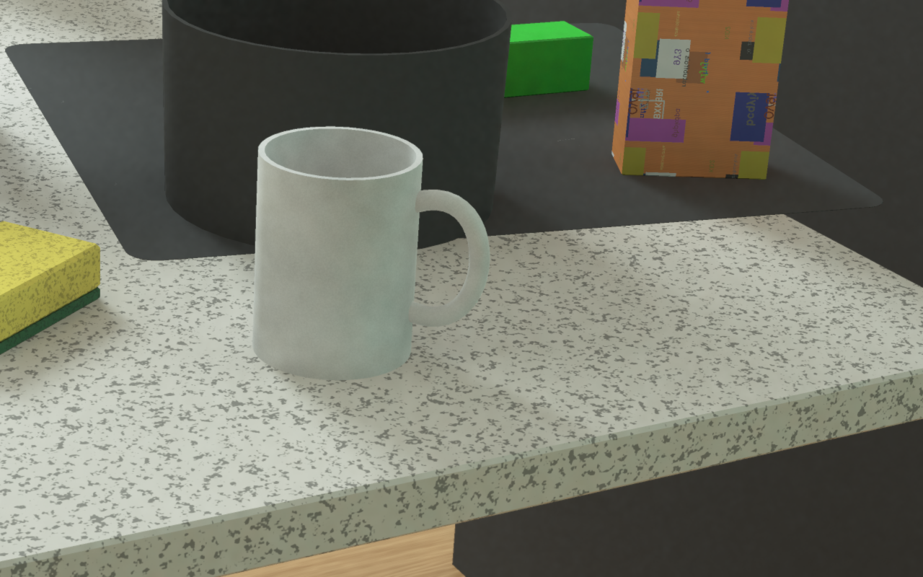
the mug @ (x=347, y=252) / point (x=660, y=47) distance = 0.372 m
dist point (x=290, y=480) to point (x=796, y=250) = 0.417 m
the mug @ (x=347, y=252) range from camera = 0.974 m
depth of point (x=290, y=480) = 0.901 m
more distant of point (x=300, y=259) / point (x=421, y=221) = point (x=421, y=221)
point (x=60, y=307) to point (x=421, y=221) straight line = 0.219 m
